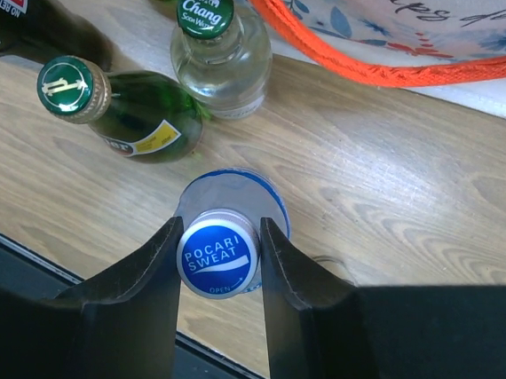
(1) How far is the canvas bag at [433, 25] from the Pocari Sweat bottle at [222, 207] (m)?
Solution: 0.133 m
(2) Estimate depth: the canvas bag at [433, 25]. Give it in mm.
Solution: 163 mm
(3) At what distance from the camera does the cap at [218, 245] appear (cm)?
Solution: 12.2 cm
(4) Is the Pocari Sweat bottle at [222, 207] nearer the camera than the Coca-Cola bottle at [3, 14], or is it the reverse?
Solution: the Pocari Sweat bottle
